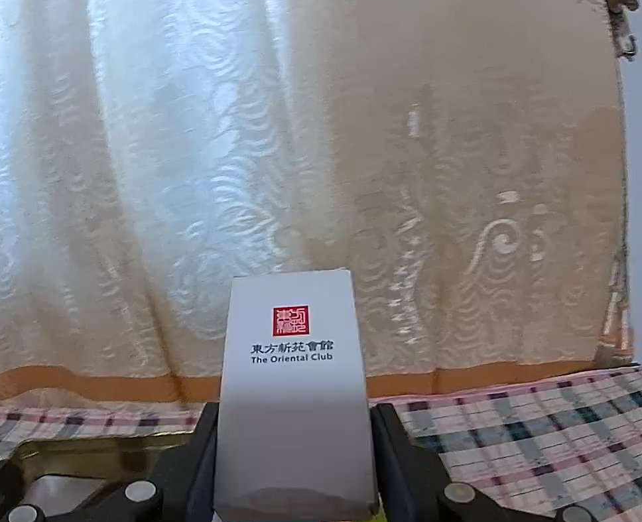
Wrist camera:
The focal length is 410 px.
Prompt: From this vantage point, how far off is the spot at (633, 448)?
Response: about 0.251m

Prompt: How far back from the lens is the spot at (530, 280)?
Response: about 0.344m

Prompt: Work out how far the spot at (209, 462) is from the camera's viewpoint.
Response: about 0.087m

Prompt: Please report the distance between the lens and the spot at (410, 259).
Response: about 0.338m

